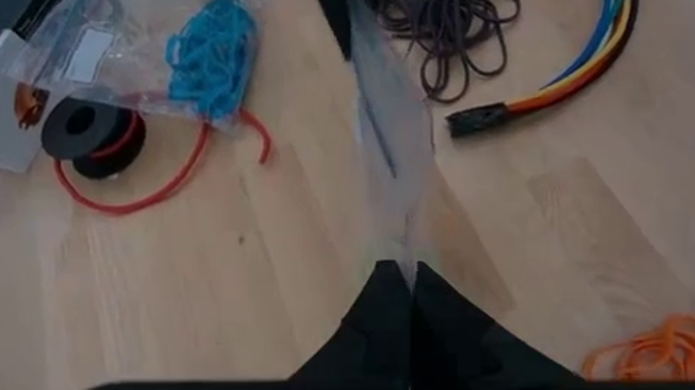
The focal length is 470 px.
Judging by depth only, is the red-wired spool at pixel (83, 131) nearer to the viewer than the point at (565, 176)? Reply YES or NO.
NO
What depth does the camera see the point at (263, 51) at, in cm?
~40.0 centimetres
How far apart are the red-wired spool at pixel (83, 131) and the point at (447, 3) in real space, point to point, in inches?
~11.7 inches
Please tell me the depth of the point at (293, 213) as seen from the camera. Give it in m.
~0.328 metres
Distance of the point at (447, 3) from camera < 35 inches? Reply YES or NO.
YES
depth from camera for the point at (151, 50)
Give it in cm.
~36.9 centimetres
